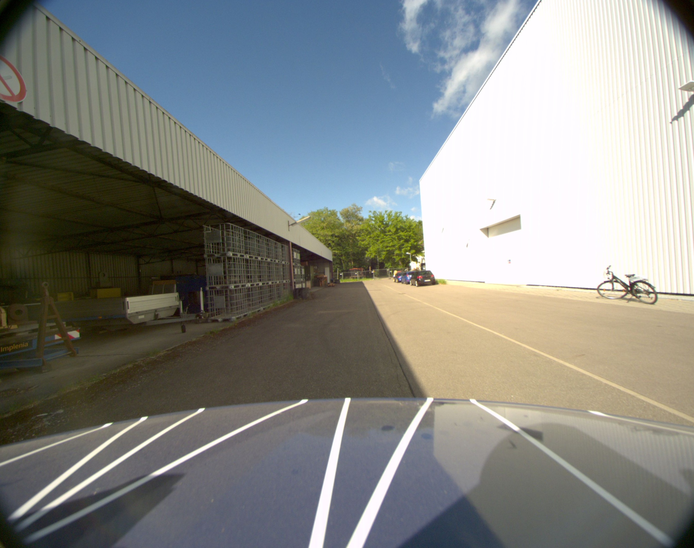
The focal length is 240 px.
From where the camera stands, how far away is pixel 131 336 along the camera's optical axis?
763cm

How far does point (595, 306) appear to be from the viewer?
8.15 m

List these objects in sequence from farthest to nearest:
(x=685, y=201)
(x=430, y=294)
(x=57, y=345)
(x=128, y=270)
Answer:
1. (x=128, y=270)
2. (x=430, y=294)
3. (x=685, y=201)
4. (x=57, y=345)

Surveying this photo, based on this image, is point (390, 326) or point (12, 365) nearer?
point (12, 365)

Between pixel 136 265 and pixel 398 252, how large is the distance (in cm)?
4023

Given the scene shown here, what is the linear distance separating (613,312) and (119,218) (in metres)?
19.7

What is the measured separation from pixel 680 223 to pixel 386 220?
47313 mm

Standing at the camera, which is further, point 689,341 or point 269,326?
point 269,326

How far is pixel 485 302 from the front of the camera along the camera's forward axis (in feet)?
36.3

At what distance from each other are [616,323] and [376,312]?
690cm

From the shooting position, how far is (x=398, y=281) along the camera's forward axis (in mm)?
33032

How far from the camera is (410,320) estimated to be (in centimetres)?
835

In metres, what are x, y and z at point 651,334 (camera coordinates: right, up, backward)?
(6.42, -1.22, -5.17)

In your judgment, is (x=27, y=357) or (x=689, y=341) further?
(x=689, y=341)

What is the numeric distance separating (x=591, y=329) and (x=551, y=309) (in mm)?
2827

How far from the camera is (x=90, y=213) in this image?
35.1 feet

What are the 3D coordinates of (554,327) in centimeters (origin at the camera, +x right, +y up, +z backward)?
(527, -129, -623)

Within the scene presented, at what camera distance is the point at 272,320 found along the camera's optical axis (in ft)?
31.2

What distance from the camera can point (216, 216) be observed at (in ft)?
45.4

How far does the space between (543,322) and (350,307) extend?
7403 mm

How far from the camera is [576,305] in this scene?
8.59m

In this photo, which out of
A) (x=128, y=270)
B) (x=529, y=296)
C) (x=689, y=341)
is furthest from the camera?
(x=128, y=270)

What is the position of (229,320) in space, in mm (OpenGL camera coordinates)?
(-4218, -1545, -8640)
